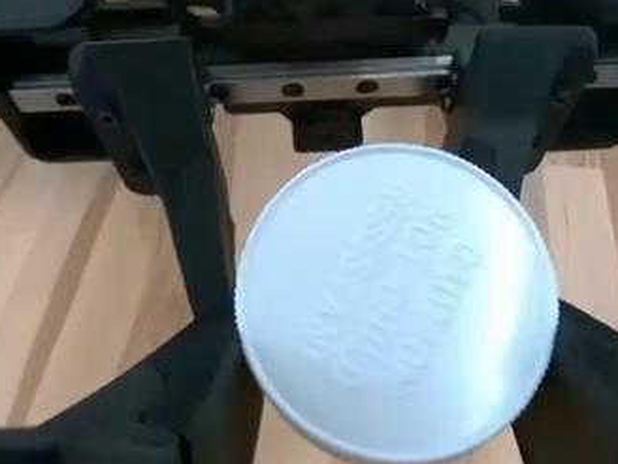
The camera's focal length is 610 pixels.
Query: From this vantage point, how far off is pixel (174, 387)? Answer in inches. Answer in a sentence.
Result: Pixel (174, 387) appears at a camera distance of 2.7 in.
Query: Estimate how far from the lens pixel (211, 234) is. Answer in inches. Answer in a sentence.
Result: The distance from the camera to pixel (211, 234) is 5.3 in.
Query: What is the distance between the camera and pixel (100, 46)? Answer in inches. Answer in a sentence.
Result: Pixel (100, 46) has a depth from the camera of 5.3 in.
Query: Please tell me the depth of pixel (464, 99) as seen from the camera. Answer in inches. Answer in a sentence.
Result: The scene depth at pixel (464, 99) is 5.8 in.
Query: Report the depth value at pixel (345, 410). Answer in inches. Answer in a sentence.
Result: Relative to the camera, pixel (345, 410) sits at a depth of 3.2 in.
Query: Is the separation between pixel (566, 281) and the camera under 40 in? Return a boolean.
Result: true
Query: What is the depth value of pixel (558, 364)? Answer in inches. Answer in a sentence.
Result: From where the picture was taken, pixel (558, 364) is about 3.1 in away.
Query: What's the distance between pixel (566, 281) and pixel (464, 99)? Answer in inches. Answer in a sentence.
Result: The distance of pixel (566, 281) from pixel (464, 99) is about 11.3 in.
